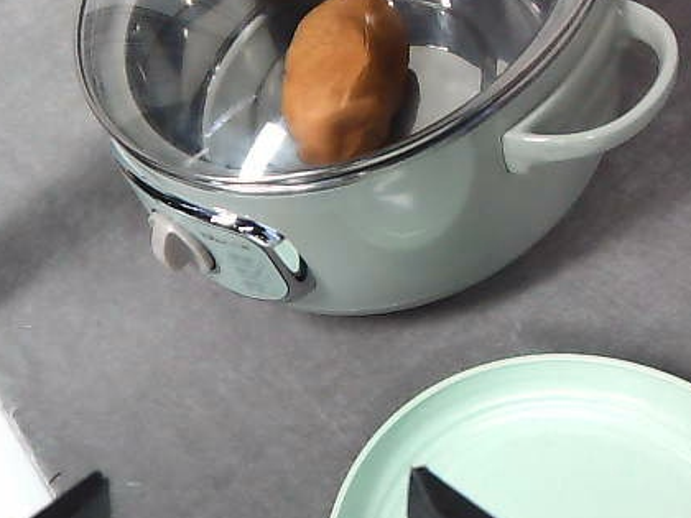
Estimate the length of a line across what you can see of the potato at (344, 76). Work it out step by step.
True size ≈ 6.1 cm
Opposite edges: (285, 73), (405, 81)
Size in the image = √((405 - 285)² + (81 - 73)²) = 120 px
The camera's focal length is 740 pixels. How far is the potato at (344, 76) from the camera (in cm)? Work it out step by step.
Distance from the camera = focal length × true size / size in the image = 740 × 6.1 / 120 = 37.6 cm
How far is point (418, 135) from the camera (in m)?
0.273
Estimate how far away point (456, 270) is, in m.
0.340
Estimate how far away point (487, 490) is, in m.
0.338
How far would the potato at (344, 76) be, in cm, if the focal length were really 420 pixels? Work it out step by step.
Distance from the camera = focal length × true size / size in the image = 420 × 6.1 / 120 = 21.4 cm
